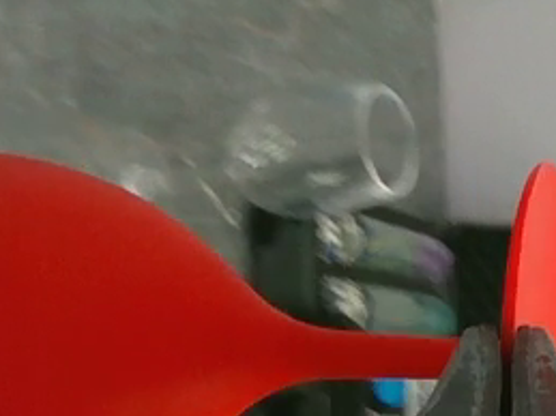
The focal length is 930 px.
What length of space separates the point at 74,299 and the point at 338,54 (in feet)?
2.122

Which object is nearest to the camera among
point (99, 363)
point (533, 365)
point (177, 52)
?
point (533, 365)

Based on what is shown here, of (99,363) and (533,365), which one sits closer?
(533,365)

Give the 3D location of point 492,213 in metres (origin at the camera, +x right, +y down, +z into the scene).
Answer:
(0.225, 0.005, 0.965)

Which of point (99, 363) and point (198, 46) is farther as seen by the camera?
point (198, 46)

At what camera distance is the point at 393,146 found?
513 mm

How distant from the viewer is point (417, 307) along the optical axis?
0.732 meters

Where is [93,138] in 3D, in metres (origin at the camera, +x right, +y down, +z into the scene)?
(-0.100, -0.040, 0.577)

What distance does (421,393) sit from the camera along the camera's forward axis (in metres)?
0.720

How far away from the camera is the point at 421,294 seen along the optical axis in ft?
2.451

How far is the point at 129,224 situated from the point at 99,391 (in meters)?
0.035

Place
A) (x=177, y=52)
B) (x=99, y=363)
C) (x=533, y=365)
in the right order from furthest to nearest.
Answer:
(x=177, y=52) → (x=99, y=363) → (x=533, y=365)

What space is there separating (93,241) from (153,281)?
1.5cm

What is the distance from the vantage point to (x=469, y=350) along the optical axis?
0.123m

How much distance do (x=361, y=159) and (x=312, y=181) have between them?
0.113 feet

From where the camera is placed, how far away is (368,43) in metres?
0.859

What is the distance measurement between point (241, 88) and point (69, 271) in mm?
513

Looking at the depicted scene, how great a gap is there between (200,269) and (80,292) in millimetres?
23

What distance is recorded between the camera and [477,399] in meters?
0.103

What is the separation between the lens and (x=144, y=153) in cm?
61.0

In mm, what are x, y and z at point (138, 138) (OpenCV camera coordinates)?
(-80, -42, 607)

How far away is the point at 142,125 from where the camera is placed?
0.611 m
